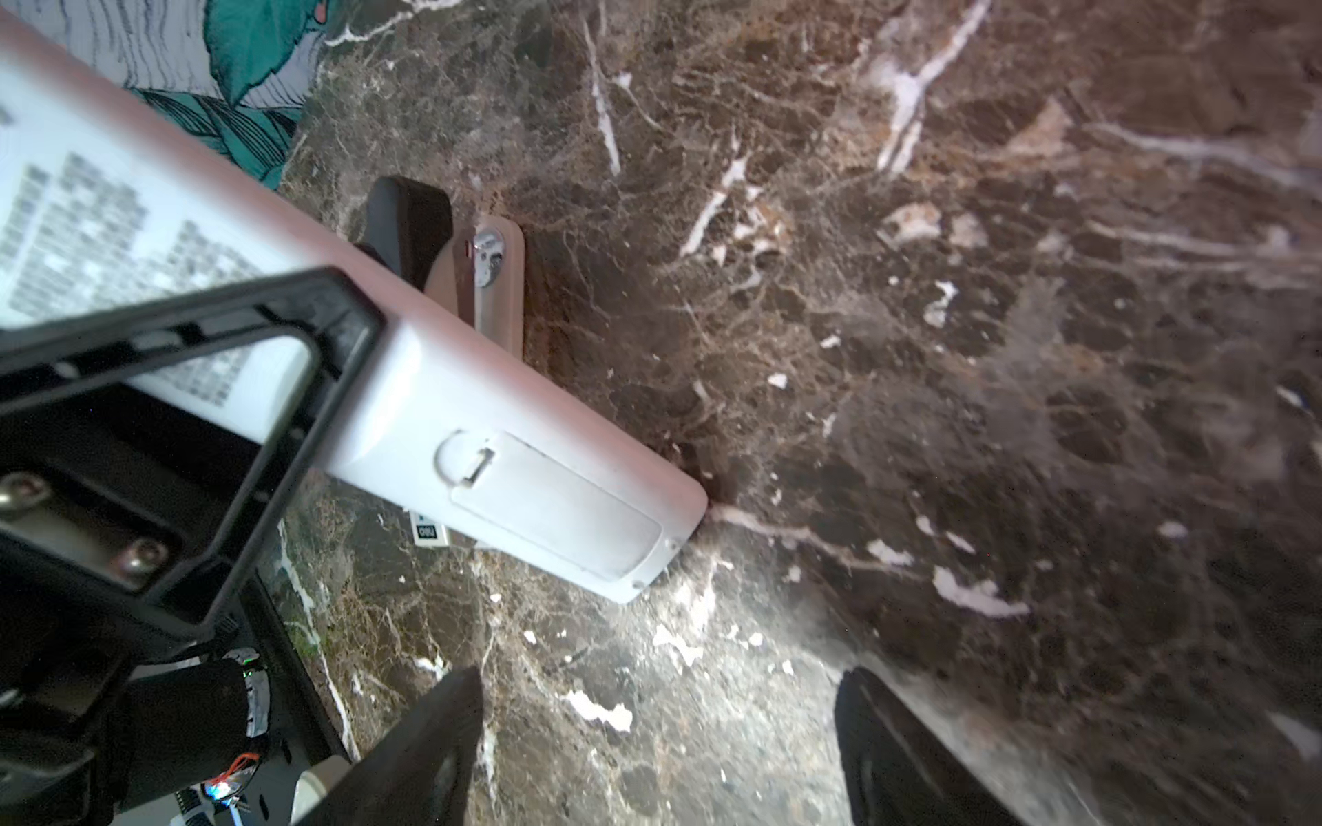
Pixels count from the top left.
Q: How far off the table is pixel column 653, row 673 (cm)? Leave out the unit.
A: 0.0
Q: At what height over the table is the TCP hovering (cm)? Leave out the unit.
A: 6.9
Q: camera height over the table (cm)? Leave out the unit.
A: 15.5
